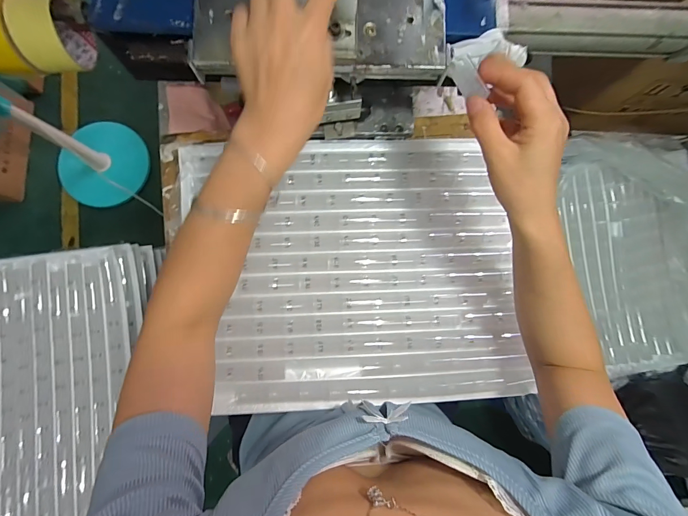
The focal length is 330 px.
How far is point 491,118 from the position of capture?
261 millimetres

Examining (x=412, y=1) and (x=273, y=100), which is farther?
(x=412, y=1)

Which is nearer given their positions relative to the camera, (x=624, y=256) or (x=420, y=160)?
(x=420, y=160)

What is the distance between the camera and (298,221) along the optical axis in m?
0.43

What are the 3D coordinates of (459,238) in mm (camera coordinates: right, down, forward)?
(154, -26, 445)

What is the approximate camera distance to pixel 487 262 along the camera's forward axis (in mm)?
443

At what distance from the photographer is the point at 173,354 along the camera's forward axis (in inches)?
10.11

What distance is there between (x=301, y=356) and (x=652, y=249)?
0.81 meters

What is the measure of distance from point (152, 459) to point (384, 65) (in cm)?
37.6

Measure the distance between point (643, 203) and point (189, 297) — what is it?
91.5 centimetres

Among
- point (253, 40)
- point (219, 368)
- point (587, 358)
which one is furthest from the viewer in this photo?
point (219, 368)

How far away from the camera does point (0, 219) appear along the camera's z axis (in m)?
1.03

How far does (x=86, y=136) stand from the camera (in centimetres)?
101.8

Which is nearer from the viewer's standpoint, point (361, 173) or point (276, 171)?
point (276, 171)

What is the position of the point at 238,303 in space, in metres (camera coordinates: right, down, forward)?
(-0.131, 0.056, 0.408)

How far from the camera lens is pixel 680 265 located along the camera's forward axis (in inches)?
27.94

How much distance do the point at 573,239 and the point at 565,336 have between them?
50.3cm

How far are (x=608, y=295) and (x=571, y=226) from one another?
16.4cm

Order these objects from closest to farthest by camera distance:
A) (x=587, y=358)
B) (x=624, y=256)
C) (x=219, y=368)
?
(x=587, y=358) < (x=219, y=368) < (x=624, y=256)

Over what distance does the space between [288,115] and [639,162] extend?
75.9 cm

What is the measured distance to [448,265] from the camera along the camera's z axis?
17.19 inches

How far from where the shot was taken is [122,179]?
40.07 inches

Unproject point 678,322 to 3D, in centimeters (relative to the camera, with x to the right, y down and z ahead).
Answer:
(69.9, 13.5, 70.5)
